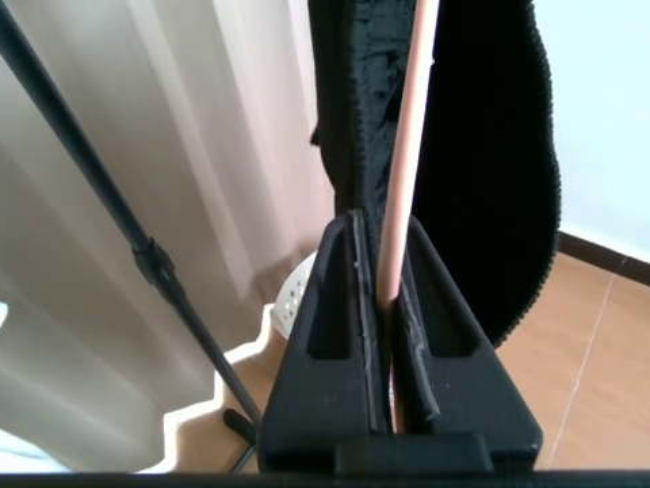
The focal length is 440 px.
Query: From the camera's point of view, is pixel (165, 114) more than 1000 millimetres away? (yes/no)
Result: No
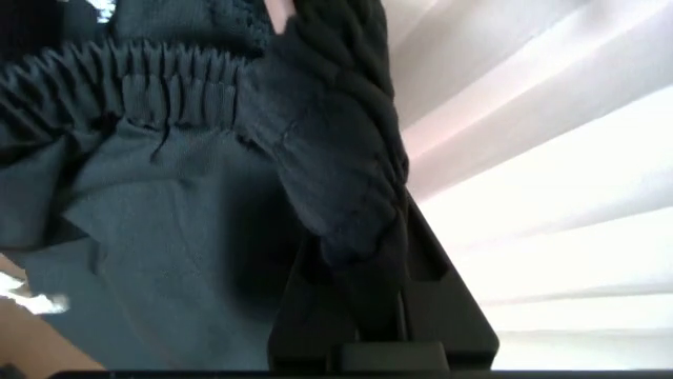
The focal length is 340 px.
Query: From the camera's point of view, is pixel (587, 355) more than 2000 millimetres away? (yes/no)
Result: No
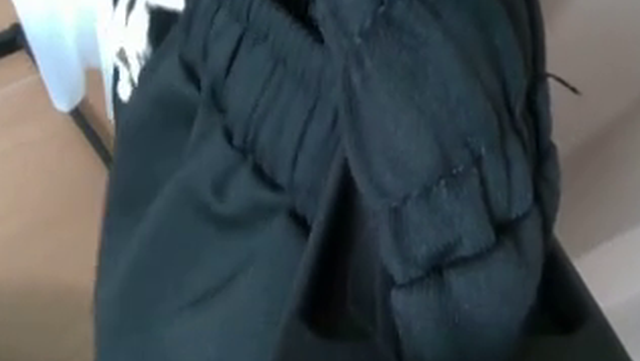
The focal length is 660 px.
Query: From the camera's point of view, is pixel (84, 203) more than 2000 millimetres away? (yes/no)
Result: No
